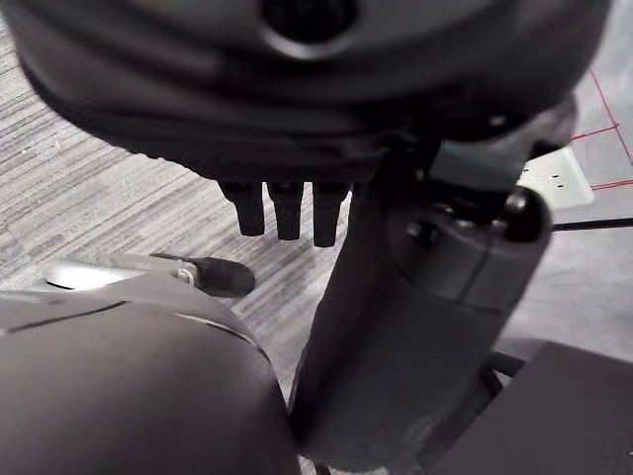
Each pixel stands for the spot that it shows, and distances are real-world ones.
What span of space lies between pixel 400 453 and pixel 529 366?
0.527 meters

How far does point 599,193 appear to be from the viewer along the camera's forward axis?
0.323m

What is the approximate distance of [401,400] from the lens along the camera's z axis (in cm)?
6.7

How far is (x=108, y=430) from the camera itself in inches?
2.50

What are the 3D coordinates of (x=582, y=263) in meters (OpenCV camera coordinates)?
(0.347, 0.019, 0.396)

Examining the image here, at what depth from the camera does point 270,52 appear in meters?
0.043

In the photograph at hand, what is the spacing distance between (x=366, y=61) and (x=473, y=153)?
0.88 inches

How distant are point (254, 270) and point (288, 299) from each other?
0.313 feet

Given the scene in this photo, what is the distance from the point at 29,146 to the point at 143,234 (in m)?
0.237

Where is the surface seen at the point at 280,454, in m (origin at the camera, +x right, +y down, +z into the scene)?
(-0.011, 0.060, 0.087)

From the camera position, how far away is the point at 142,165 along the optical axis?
56.5 centimetres

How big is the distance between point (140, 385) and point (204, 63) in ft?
0.253

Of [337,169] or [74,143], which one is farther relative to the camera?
[74,143]

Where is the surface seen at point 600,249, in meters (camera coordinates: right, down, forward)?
(0.341, 0.001, 0.363)

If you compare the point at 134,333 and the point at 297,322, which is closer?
the point at 134,333

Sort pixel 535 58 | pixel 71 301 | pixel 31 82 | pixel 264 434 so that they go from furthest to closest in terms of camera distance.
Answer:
pixel 71 301 → pixel 264 434 → pixel 31 82 → pixel 535 58

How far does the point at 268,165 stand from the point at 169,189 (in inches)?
23.07

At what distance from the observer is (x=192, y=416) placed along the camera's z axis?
7.8 cm

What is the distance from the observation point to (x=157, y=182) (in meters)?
0.572

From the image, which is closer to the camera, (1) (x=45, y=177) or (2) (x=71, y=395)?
(2) (x=71, y=395)

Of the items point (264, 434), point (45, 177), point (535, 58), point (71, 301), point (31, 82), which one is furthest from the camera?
point (45, 177)

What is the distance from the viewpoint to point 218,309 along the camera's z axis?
16.2cm

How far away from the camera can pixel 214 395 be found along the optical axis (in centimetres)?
8.8
